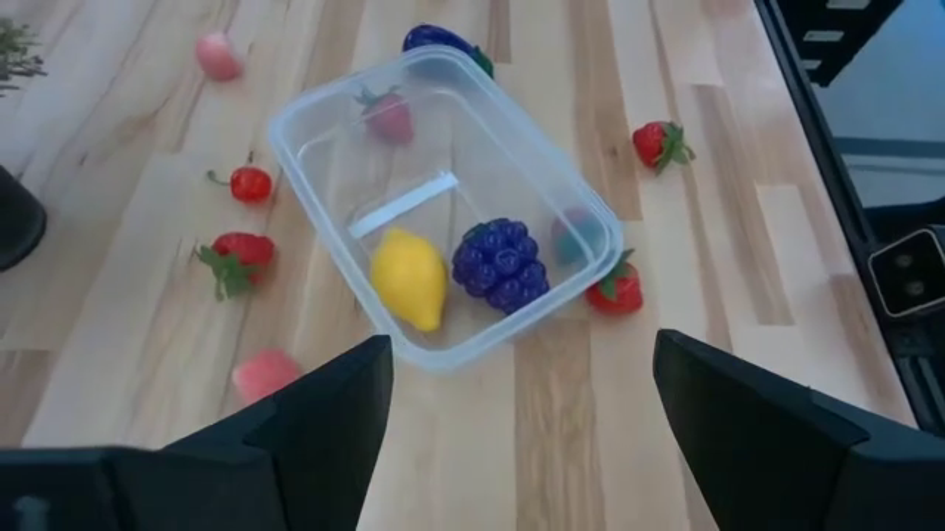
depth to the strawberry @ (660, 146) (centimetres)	33
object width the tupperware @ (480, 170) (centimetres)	13
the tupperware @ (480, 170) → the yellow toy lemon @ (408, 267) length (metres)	0.09
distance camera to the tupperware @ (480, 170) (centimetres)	31
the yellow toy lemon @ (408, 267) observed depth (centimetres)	26
